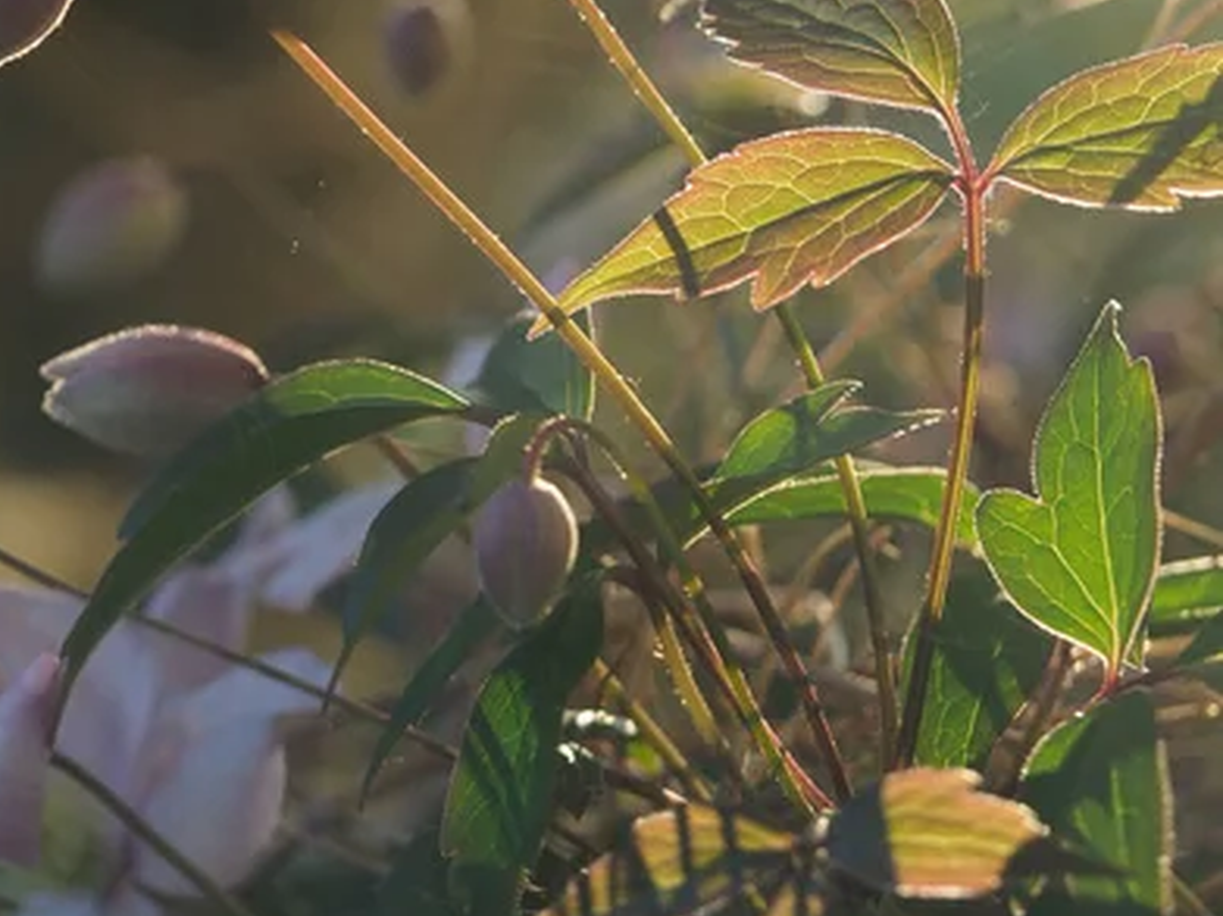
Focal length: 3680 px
**Question:** So how far away from us is the thin stem @ x=786, y=326 in this picture?
**Answer:** 14.4 inches

**Question:** Camera-to-spot at pixel x=527, y=467 range?
**Answer:** 13.1 inches

**Question:** What's the range from the camera to the green leaf @ x=248, y=473?
**Answer:** 13.1 inches

**Question:** What's the distance from my viewpoint to the yellow-green leaf @ x=774, y=217?
**Answer:** 13.5 inches

**Question:** Are the camera and the spot at pixel x=802, y=189 more than 9.8 inches apart? True or false?
**Answer:** true

